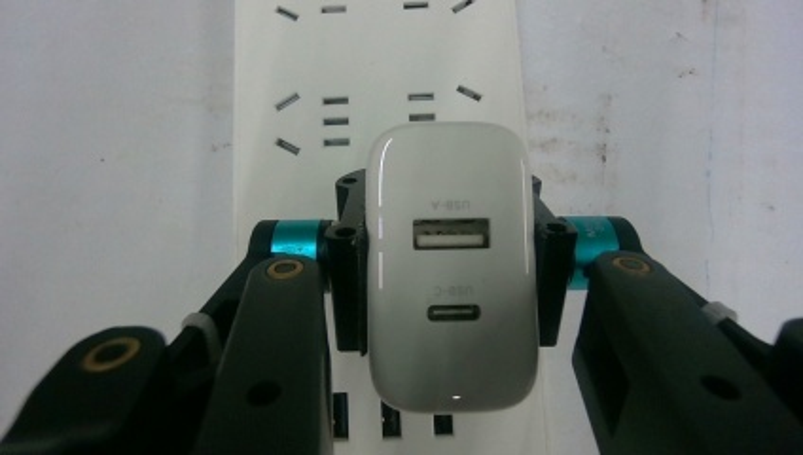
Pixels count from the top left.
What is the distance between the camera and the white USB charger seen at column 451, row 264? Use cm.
About 8cm.

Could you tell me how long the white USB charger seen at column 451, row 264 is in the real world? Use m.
About 0.06m.

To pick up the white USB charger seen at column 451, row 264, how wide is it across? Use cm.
About 3cm.

